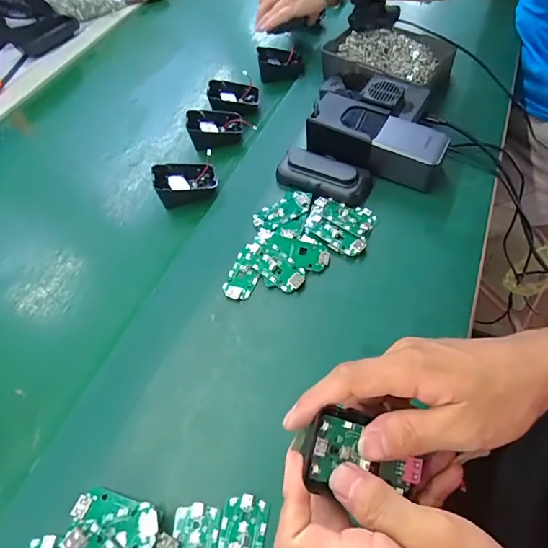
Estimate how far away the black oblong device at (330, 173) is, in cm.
49.0
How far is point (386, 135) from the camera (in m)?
0.468
